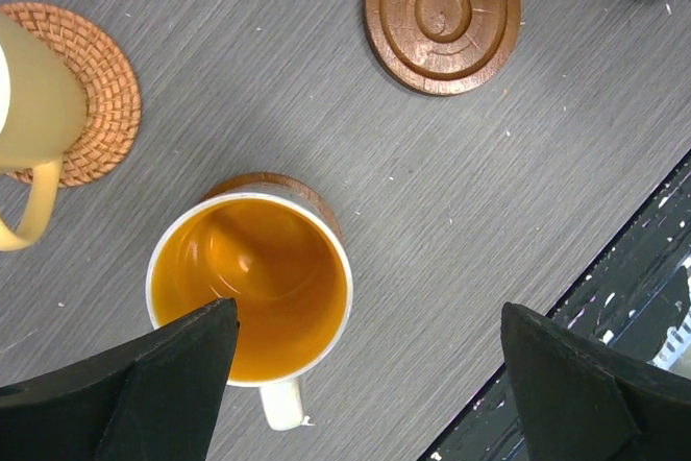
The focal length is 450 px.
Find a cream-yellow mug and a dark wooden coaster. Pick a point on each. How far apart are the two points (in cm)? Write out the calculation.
Cream-yellow mug: at (8, 93), depth ≈ 17.8 cm
Dark wooden coaster: at (444, 41), depth ≈ 30.8 cm
Difference across the image ≈ 21.1 cm
Depth difference = 30.8 − 17.8 = 13.0 cm
Total distance = √(difference across the image² + depth difference²) = √(21.1² + 13.0²) = 24.8 cm
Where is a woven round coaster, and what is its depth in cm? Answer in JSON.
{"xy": [91, 54], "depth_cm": 27.2}
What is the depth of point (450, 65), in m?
0.310
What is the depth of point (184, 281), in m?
0.230
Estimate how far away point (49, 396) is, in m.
0.068
